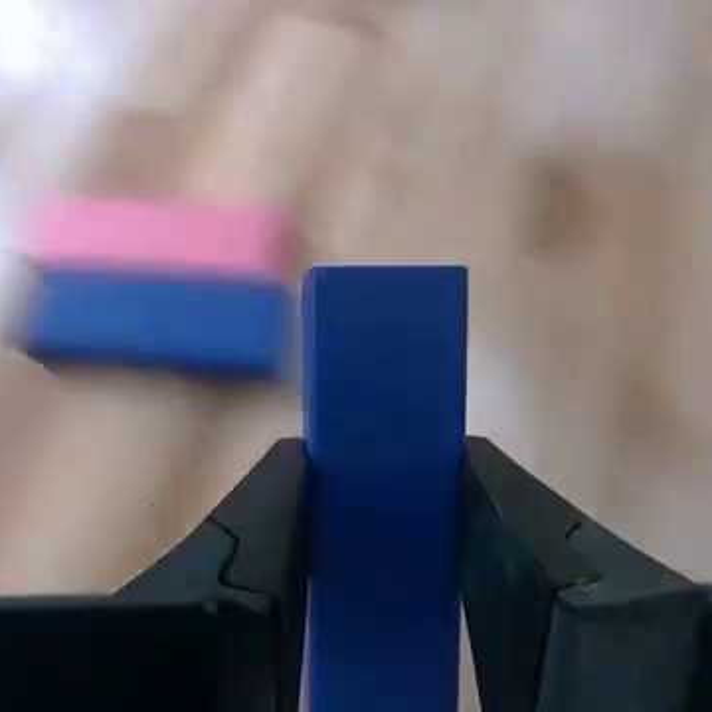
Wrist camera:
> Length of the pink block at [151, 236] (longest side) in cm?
approx. 7 centimeters
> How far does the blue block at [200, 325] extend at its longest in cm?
approx. 7 centimeters
